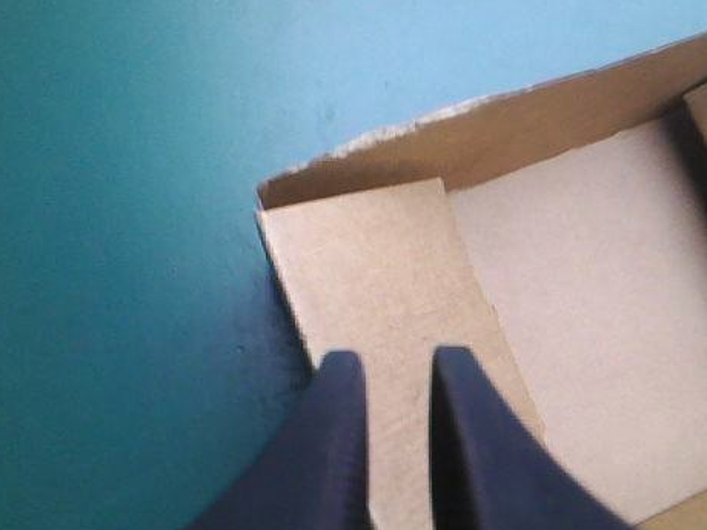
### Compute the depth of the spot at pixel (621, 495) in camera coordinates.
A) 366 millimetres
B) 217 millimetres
A

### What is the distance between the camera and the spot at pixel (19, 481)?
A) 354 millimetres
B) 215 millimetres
A

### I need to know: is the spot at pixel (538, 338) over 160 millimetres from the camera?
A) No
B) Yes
B

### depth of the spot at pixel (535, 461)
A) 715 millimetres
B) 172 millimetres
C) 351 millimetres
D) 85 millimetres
D

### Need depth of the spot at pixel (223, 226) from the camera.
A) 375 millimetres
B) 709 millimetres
A

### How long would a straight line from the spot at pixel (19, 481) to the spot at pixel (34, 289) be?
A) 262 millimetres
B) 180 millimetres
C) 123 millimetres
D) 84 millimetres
D

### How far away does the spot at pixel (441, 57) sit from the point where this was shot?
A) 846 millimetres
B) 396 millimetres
B

